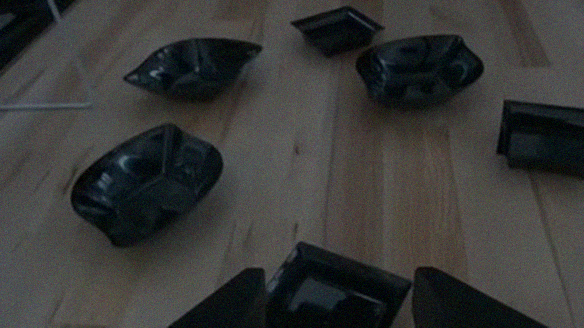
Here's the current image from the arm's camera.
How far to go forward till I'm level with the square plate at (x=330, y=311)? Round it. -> 12 centimeters
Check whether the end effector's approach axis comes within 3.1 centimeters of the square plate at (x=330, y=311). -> no
